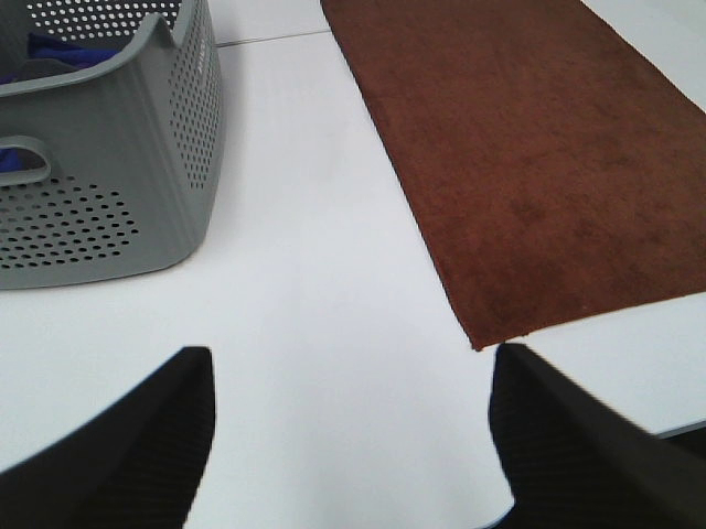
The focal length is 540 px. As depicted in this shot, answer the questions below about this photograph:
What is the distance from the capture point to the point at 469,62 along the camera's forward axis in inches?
25.17

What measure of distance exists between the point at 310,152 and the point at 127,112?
0.231m

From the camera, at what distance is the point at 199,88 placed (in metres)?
0.458

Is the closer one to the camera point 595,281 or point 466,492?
point 466,492

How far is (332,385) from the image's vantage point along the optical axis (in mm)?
381

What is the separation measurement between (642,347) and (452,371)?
0.454ft

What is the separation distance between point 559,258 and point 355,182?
0.630 ft

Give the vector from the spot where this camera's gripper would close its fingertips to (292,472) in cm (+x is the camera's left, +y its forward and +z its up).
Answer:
(3.6, 22.3, -11.4)

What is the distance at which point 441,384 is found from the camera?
1.246 feet

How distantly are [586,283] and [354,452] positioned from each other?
0.736 feet

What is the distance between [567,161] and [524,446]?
47.1 cm

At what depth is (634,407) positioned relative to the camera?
0.366 m

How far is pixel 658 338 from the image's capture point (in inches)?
15.70

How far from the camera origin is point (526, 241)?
46.1 centimetres

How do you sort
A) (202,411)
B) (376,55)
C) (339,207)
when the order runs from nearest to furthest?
(202,411), (339,207), (376,55)

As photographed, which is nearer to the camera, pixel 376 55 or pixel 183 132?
pixel 183 132

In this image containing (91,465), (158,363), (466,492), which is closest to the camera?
(91,465)

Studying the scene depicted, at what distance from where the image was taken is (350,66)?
641mm

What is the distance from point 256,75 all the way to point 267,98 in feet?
0.163

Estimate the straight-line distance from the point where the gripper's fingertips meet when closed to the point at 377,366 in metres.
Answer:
0.276

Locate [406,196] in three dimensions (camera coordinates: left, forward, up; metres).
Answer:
(-0.051, 0.499, 0.040)

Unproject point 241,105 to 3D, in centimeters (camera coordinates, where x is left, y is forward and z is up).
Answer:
(12.0, 59.7, 14.8)

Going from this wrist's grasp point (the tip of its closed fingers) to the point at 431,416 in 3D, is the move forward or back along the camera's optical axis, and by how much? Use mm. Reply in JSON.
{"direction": "forward", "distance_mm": 245}

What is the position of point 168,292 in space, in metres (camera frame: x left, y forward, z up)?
(0.146, 0.437, -0.042)

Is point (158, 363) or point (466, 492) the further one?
point (158, 363)

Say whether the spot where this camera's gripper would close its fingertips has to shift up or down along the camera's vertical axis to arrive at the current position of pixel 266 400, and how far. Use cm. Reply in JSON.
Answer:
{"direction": "down", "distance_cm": 7.9}

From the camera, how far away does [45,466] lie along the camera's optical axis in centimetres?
7.3
